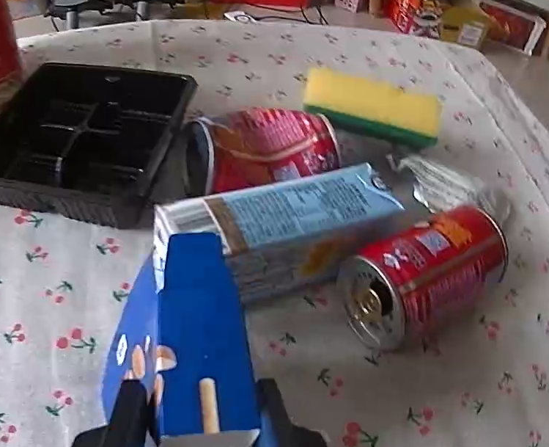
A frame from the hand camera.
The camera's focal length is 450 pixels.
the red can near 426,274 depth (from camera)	20 cm
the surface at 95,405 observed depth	17 cm
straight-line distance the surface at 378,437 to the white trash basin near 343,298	not in this picture
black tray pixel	84,143
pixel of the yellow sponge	371,106
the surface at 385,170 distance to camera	29 cm
